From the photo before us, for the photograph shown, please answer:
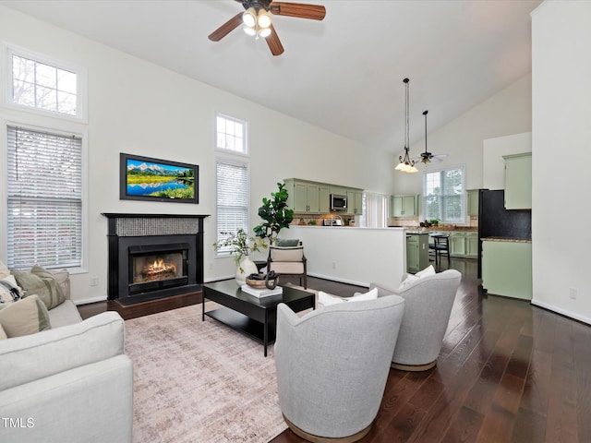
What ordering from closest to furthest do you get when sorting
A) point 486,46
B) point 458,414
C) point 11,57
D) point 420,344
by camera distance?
point 458,414
point 420,344
point 11,57
point 486,46

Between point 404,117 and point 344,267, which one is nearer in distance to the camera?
point 344,267

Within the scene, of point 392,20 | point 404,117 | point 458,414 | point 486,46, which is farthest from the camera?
point 404,117

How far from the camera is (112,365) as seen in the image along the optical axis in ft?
3.67

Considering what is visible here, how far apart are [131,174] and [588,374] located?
5.85 metres

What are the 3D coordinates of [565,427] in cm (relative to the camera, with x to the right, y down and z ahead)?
(160, 122, 169)

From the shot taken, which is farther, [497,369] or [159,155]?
[159,155]

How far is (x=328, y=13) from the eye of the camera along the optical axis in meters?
4.38

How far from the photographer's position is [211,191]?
5.63 m

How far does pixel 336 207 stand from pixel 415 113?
3.52 m

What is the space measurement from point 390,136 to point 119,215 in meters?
8.11

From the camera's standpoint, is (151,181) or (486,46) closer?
(151,181)

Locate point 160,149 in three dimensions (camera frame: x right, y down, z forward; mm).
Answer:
(-2344, -1256, 4938)

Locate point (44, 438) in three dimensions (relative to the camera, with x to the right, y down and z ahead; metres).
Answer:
(-0.85, 0.74, 0.97)

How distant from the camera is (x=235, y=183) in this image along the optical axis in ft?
19.9

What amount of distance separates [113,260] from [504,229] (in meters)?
6.64

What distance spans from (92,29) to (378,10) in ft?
13.8

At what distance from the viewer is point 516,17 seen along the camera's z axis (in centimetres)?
526

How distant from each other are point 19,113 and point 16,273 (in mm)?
2461

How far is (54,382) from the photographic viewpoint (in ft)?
3.30

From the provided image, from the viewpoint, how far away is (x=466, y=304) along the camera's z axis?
412cm

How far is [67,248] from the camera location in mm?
4105

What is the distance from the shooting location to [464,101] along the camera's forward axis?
8328 millimetres
